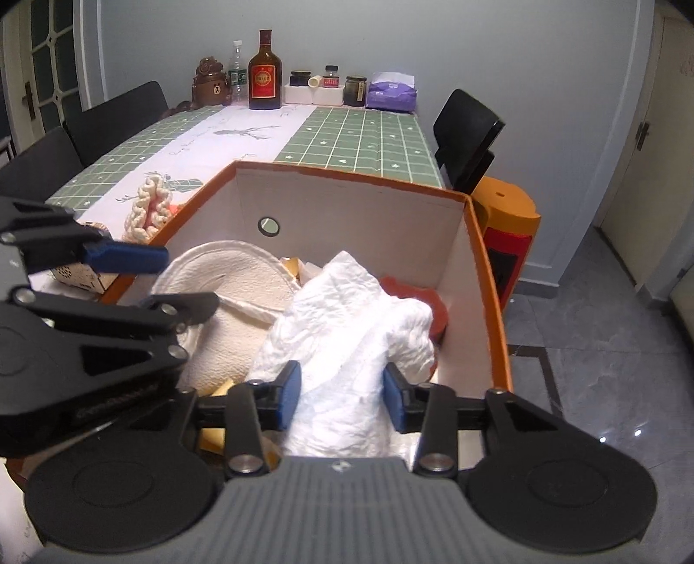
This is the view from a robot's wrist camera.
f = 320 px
What depth would a depth sensor at the camera report for the surface at column 565, row 262 (centimeters)? Answer: 129.5cm
Depth reading at the surface at column 321, row 152 (centimeters)? Answer: 58.7cm
Judging from the image, how far is the surface at column 245, row 37 from the surface at column 105, row 372 (centimeters)? Answer: 114.7cm
Between the surface at column 245, row 37 and the surface at column 105, row 372, which is further from where the shot was taken? Answer: the surface at column 245, row 37
What depth would a depth sensor at the camera report for the surface at column 369, row 447 (centimeters)? Answer: 11.5cm
Depth check: which is nearer the camera, the surface at column 493, row 229 or the surface at column 448, row 443? Answer: the surface at column 448, row 443
Judging from the image, how far is the surface at column 369, row 447 from the surface at column 565, row 262 (centimeters)? Answer: 160.2cm
